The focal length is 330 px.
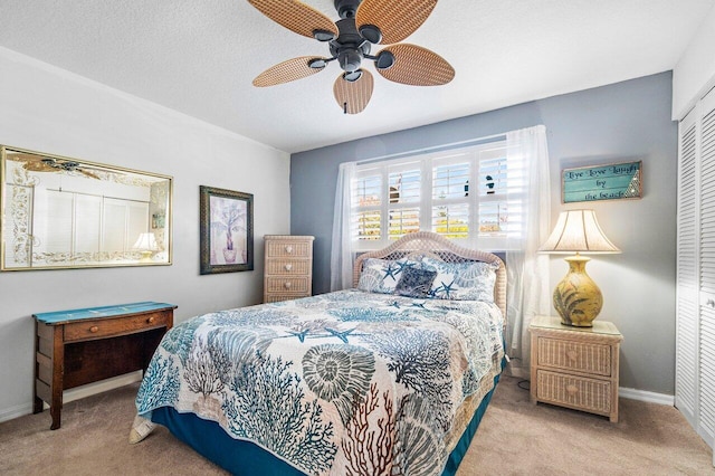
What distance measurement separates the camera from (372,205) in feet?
13.1

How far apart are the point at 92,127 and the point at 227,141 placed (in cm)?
130

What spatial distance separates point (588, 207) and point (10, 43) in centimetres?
435

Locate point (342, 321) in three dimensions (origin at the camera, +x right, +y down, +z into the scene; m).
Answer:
(-0.09, 0.51, 2.02)

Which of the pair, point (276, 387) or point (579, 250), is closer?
point (276, 387)

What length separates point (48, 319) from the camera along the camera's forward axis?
7.37 ft

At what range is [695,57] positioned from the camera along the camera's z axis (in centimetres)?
209

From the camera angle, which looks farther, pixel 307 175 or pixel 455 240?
pixel 307 175

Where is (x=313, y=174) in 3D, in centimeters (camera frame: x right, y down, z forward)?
(-59, -85, 446)

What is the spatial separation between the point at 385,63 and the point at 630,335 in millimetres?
2732

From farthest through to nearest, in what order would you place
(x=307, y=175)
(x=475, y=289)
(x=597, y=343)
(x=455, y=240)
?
1. (x=307, y=175)
2. (x=455, y=240)
3. (x=475, y=289)
4. (x=597, y=343)

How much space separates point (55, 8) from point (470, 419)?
3310mm

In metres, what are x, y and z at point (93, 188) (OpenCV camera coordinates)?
(-2.15, -0.40, 2.71)

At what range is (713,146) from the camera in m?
1.98

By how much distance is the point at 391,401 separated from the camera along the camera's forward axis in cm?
125

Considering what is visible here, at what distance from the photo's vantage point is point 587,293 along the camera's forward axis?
2420mm

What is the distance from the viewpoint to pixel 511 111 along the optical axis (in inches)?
123

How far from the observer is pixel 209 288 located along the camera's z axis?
11.8 feet

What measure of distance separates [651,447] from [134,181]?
420cm

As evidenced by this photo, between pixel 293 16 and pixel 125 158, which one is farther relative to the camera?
pixel 125 158

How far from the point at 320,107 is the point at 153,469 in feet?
9.57

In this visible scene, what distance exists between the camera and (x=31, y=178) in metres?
2.41

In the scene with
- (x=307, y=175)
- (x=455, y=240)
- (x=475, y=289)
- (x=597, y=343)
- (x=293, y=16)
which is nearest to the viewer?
(x=293, y=16)
